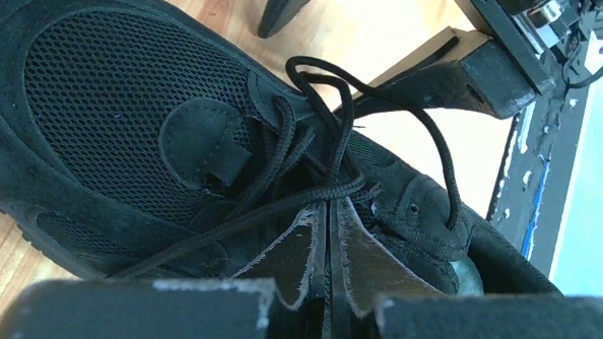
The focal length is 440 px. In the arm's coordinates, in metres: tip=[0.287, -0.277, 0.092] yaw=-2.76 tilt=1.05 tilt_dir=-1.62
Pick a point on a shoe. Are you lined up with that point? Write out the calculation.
Shoe: at (126, 134)
Going straight down, the gripper lands at: (228, 184)
Gap right in the picture ≈ -0.061 m
Gap up in the picture ≈ 0.020 m
Picture right, in the arm's axes = (cos(yaw), sin(yaw)) = (cos(-2.76), sin(-2.76)) = (-0.928, -0.372)
Picture up, in the arm's axes = (-sin(yaw), cos(yaw)) = (0.372, -0.928)
Move = gap right × picture right + gap up × picture up = -0.061 × (-0.928, -0.372) + 0.020 × (0.372, -0.928) = (0.064, 0.004) m
New position = tip + move = (0.287, -0.277) + (0.064, 0.004) = (0.351, -0.273) m
Length of the move = √(0.064² + 0.004²) = 0.064 m
Lined up (within 0.02 m)? 0.064 ≥ 0.02, so no
